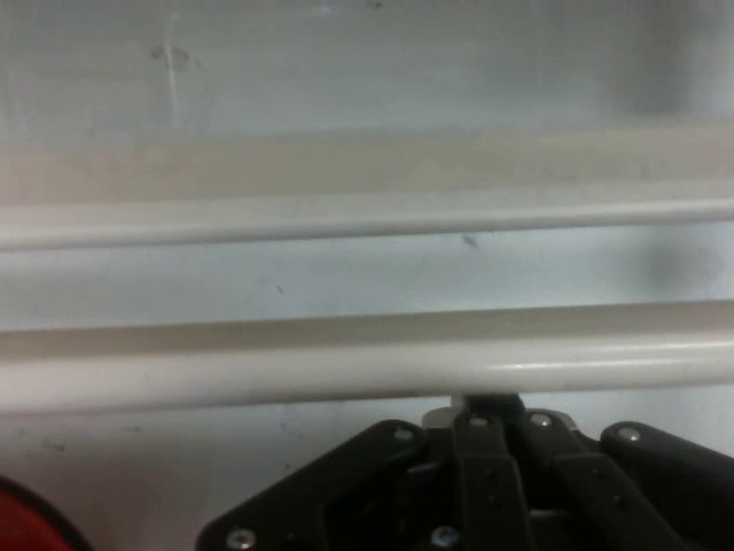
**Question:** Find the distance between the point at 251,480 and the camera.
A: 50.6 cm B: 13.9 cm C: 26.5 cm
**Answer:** C: 26.5 cm

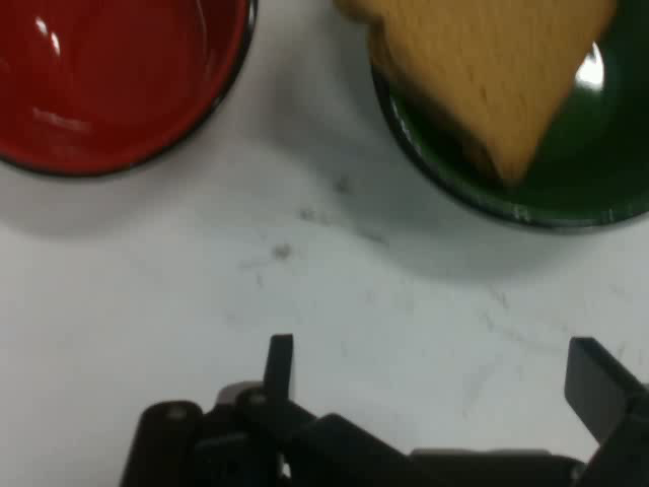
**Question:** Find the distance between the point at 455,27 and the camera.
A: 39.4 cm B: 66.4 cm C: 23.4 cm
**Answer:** C: 23.4 cm

